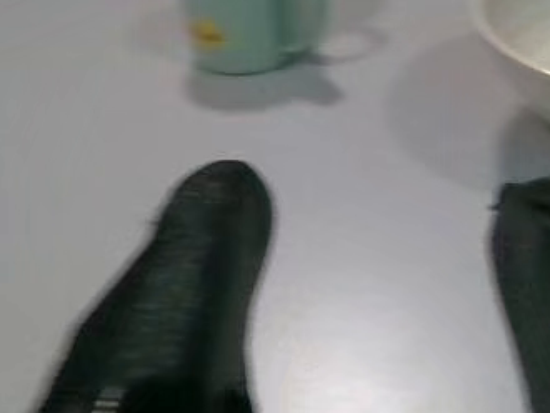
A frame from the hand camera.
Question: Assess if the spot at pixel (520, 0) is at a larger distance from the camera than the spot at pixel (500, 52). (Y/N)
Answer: Y

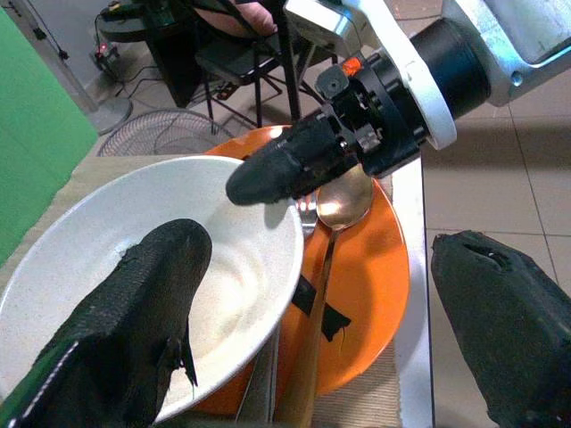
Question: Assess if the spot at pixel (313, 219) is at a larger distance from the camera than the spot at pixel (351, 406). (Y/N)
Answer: Y

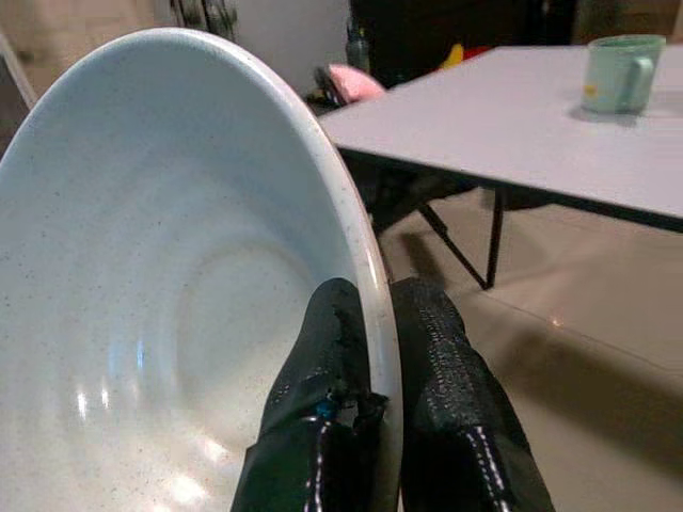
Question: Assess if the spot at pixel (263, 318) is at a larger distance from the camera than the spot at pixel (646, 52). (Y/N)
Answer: N

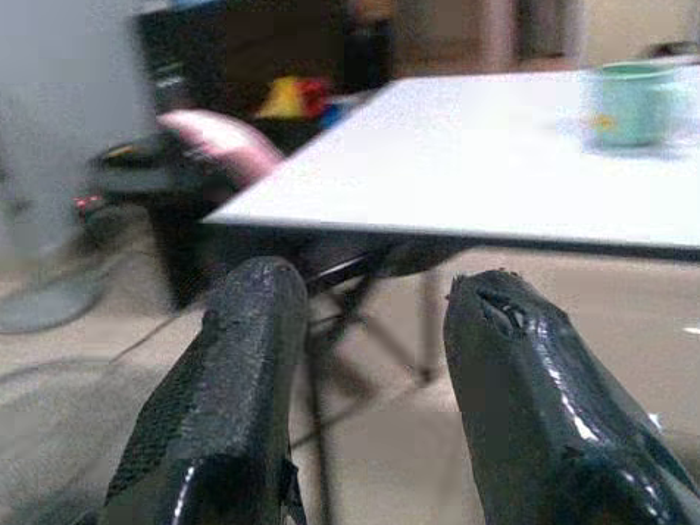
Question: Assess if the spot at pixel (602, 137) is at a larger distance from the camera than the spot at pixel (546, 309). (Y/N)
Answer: Y

